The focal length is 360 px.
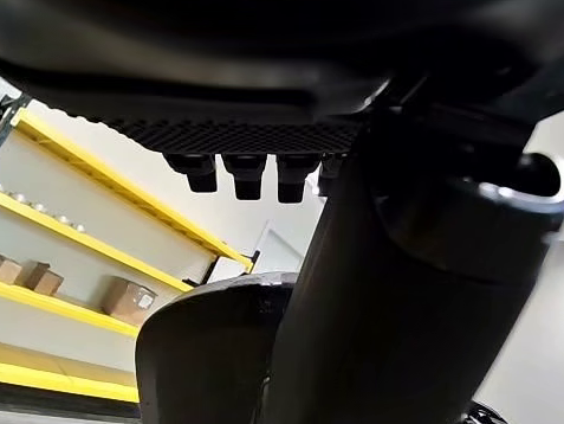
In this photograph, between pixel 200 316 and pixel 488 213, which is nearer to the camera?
pixel 488 213

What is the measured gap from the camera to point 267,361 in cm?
13.5

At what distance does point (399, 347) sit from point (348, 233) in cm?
2.4

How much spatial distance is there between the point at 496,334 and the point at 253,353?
8.9 centimetres

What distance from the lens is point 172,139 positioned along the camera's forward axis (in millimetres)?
86

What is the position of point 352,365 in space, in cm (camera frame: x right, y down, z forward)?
(1.4, 3.1, 7.2)

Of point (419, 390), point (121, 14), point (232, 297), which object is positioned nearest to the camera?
point (121, 14)

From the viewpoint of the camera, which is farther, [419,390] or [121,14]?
[419,390]

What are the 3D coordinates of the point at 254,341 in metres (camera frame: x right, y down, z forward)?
(-0.011, 0.050, 0.135)

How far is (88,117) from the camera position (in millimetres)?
72

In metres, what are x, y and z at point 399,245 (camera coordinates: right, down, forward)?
(0.021, 0.006, 0.065)

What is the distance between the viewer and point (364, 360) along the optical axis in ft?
0.234

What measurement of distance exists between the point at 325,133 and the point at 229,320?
0.089 meters

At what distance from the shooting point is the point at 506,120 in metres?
0.065

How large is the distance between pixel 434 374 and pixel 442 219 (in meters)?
0.032

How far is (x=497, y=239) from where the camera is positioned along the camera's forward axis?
63 millimetres

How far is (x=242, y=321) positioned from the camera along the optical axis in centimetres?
13.6

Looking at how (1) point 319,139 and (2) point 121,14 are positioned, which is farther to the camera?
(1) point 319,139

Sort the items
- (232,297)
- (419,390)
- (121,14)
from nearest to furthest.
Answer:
1. (121,14)
2. (419,390)
3. (232,297)

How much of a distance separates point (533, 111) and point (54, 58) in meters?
0.081

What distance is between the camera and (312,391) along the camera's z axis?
78 mm

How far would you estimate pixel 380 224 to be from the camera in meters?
0.066
